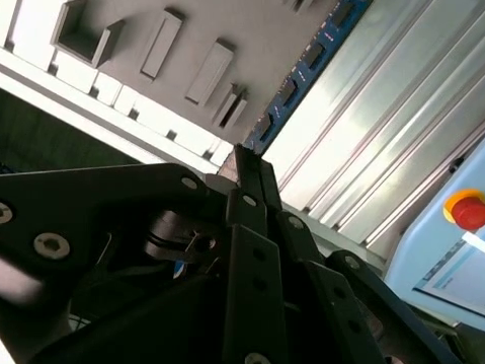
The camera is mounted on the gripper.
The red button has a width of 28 millimetres.
